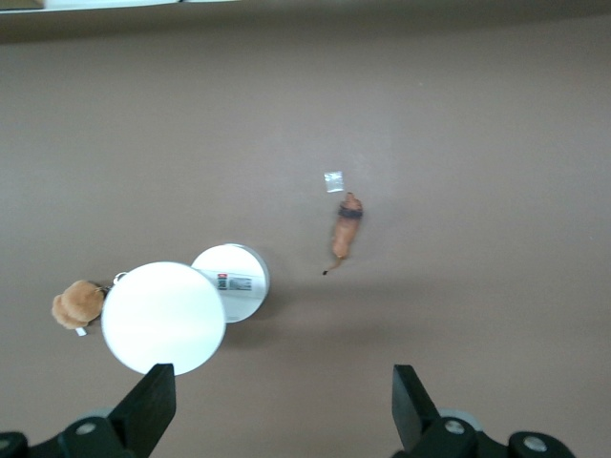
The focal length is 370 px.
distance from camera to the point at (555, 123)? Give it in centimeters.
54.4 cm.
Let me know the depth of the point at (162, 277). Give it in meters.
0.359 m.
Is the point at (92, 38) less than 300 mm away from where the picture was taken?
No.
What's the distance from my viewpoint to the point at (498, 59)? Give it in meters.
0.544 m.
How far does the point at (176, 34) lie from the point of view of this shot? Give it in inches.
22.3 in.
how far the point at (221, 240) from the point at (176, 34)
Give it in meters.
0.326 m.
